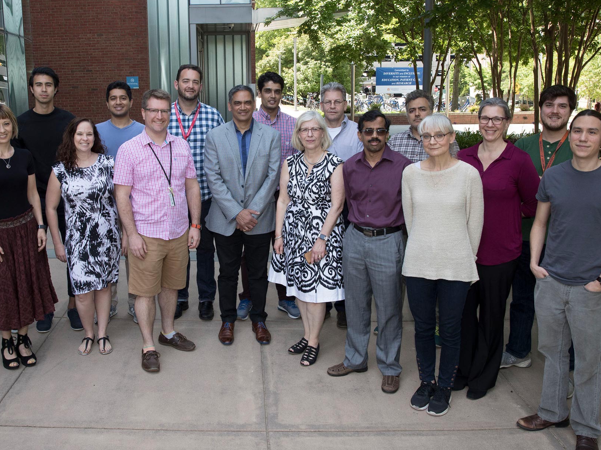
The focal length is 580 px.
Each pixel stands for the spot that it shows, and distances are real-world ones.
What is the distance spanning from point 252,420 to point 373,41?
15206mm

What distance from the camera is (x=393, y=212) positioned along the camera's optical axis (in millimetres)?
3870

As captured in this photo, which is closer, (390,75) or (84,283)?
(84,283)

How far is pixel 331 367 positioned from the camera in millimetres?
4342

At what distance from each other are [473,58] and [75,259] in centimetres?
1952

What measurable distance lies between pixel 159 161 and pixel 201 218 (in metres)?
1.02

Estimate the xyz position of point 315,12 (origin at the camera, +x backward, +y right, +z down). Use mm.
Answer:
(-14212, 372, -5238)

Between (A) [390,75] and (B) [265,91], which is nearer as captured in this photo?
(B) [265,91]

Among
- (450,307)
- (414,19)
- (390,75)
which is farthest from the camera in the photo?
(390,75)

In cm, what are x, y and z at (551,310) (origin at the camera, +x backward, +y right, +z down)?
(-352, 144, 49)

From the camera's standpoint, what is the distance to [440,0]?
9.23 meters

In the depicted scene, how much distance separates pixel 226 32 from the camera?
18.5 metres

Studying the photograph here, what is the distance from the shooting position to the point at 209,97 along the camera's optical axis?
61.7 feet

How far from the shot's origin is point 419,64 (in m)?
24.7

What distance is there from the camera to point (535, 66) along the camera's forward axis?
13.1 meters

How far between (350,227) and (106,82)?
43.0 ft

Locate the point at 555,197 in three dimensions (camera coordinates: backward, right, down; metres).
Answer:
(-3.40, 1.43, -0.16)

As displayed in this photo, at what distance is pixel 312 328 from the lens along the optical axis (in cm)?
451

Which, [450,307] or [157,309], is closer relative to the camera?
[450,307]

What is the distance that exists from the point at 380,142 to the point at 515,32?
45.5 ft

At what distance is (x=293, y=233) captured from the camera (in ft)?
14.2

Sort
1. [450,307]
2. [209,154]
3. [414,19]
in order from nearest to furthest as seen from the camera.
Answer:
[450,307]
[209,154]
[414,19]

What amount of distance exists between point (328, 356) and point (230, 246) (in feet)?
3.81
